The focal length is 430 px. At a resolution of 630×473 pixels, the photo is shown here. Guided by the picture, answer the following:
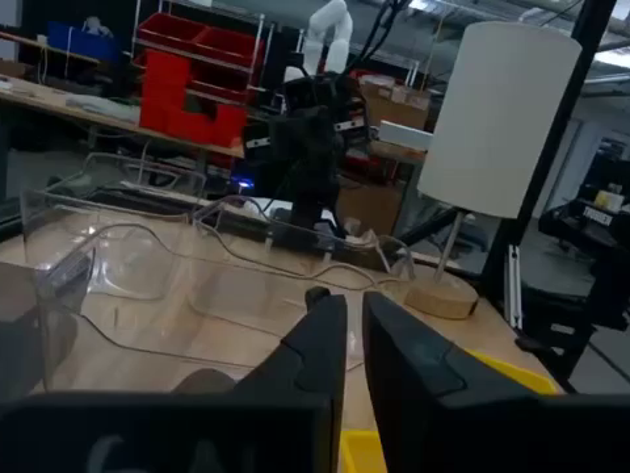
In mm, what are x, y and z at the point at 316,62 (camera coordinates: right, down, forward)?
(11, -919, 2249)

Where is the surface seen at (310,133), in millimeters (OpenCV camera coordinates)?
(-6, -135, 559)

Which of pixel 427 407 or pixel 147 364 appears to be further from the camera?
pixel 147 364

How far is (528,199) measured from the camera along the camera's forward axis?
0.717m

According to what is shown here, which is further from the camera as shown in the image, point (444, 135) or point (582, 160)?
point (582, 160)

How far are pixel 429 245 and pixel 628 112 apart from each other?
4.648 m

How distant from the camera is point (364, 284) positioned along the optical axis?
26.95 inches

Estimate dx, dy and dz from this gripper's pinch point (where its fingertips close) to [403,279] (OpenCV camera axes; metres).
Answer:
(0.128, 0.047, 0.559)

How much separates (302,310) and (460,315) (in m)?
0.257

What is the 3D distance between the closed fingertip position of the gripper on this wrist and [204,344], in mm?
347

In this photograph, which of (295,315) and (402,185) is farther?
(402,185)

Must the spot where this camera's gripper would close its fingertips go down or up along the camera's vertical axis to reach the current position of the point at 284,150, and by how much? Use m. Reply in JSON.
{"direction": "up", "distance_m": 0.139}

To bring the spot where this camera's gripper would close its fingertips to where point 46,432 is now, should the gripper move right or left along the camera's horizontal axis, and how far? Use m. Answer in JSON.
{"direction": "left", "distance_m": 0.033}

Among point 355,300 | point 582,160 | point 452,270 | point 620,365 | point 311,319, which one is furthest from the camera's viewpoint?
point 582,160

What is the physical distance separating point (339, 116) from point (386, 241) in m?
0.280

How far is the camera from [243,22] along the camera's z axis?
387.2 cm

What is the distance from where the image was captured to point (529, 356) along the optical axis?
593 millimetres

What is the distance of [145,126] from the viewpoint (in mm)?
2005

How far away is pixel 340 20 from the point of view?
2.196 metres

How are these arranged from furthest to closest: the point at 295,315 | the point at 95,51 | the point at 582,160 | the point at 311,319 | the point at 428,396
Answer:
the point at 582,160
the point at 95,51
the point at 295,315
the point at 311,319
the point at 428,396

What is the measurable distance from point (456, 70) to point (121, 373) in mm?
572

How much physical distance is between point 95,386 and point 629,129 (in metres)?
5.275

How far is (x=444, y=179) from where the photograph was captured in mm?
627

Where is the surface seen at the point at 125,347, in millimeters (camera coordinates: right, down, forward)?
(-172, 100, 384)

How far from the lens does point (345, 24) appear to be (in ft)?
7.261

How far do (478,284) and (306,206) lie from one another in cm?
34.9

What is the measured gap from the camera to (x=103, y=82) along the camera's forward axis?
2.870m
